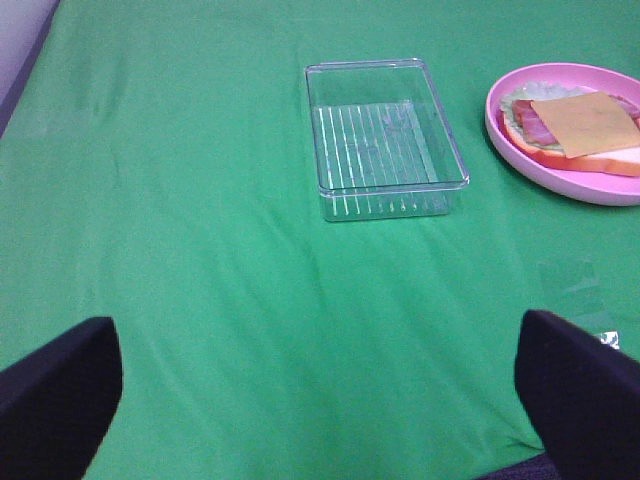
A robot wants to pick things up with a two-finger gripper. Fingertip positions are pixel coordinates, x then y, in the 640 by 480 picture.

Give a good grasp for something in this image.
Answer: [[408, 127], [457, 126]]

